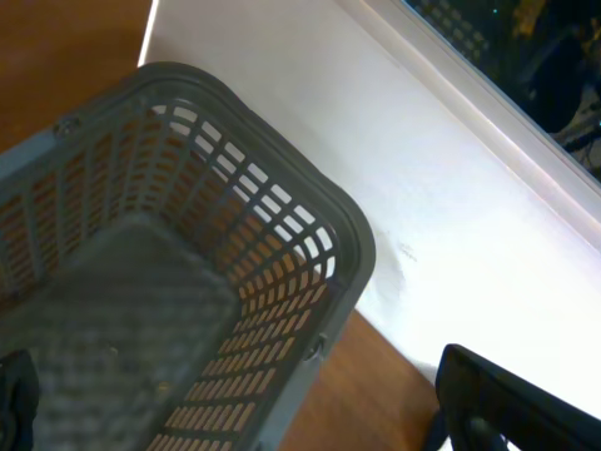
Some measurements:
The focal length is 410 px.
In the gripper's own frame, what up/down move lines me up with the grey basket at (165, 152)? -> down 6.8 cm
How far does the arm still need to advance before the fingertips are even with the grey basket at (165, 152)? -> around 42.4 cm
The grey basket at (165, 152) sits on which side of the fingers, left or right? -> left
